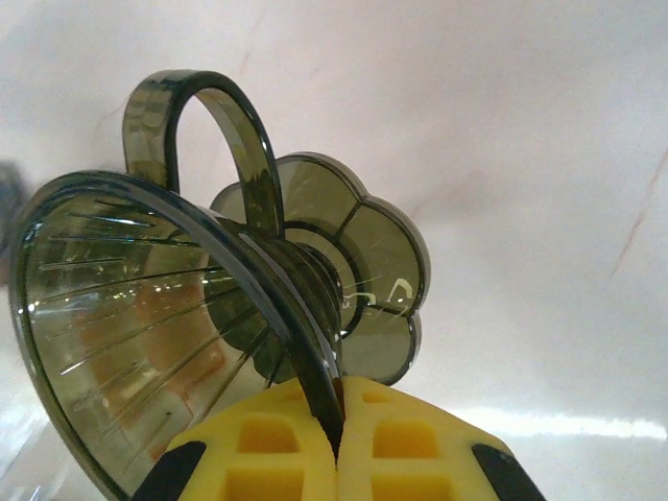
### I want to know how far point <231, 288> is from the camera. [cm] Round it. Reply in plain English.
Looking through the camera, point <231, 288> is about 14 cm away.

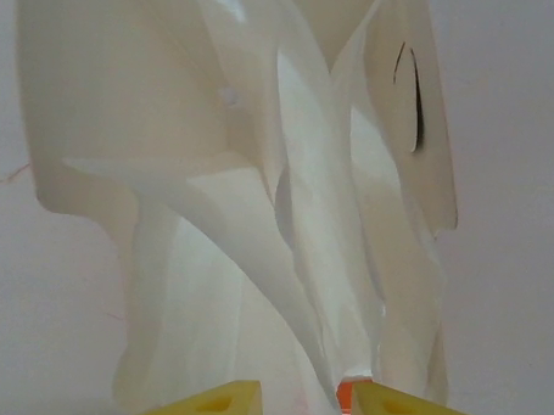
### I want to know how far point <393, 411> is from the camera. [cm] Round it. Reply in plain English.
Looking through the camera, point <393, 411> is about 8 cm away.

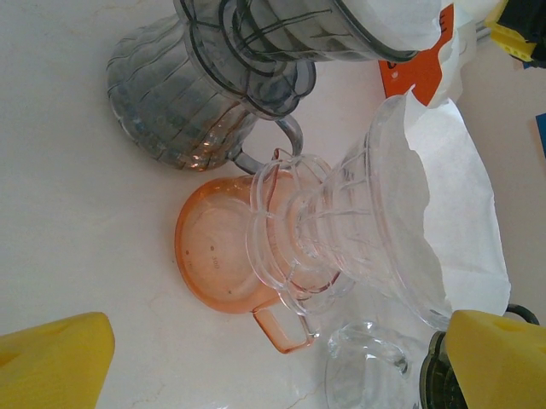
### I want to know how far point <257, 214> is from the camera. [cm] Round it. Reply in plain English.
Looking through the camera, point <257, 214> is about 18 cm away.

